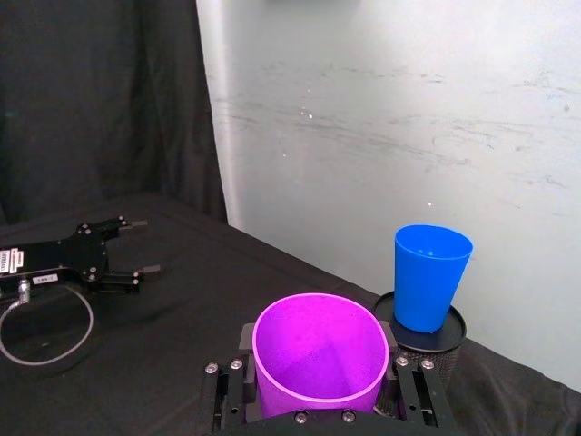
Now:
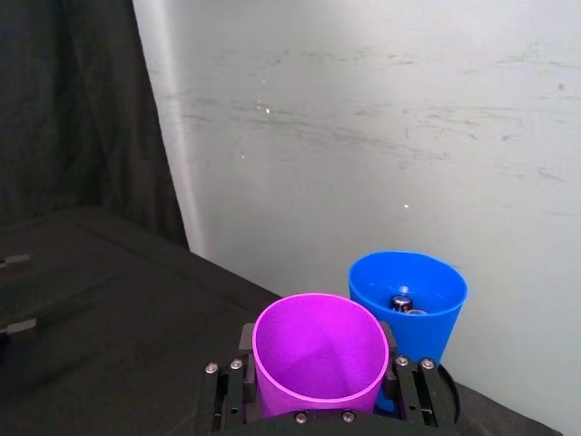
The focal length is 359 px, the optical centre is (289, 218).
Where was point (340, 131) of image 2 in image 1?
[375, 136]
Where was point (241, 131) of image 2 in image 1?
[284, 132]
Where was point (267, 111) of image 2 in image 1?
[310, 116]
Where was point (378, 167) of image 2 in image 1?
[406, 169]
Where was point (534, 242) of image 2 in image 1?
[539, 239]
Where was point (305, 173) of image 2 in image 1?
[341, 172]
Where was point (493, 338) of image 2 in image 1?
[501, 322]
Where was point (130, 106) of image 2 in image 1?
[188, 107]
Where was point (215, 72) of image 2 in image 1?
[265, 80]
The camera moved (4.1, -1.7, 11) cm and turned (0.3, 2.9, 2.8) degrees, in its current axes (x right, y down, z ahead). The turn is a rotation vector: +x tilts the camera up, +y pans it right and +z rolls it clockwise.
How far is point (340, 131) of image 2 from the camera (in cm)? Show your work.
Same point in image 1: (375, 136)
Lens distortion: small
Corrected for the turn = (375, 136) rotated by (-0.3, -2.9, -2.8) degrees = (352, 135)
Disparity in x = 352 - 340 = 12 px
Pixels from centre = 352 - 289 = 63 px
Depth = (focal length * move right - pixels from centre * move ahead) / disparity = (359 * 4.1 - 63 * 11) / 12 = (1471.9 - 693) / 12 = 778.9 / 12 = 64.9 cm
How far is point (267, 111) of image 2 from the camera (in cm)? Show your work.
Same point in image 1: (310, 116)
Lens distortion: small
Corrected for the turn = (310, 116) rotated by (-0.3, -2.9, -2.8) degrees = (287, 118)
Disparity in x = 287 - 267 = 20 px
Pixels from centre = 287 - 289 = -2 px
Depth = (focal length * move right - pixels from centre * move ahead) / disparity = (359 * 4.1 - (-2) * 11) / 20 = (1471.9 - (-22)) / 20 = 1493.9 / 20 = 74.7 cm
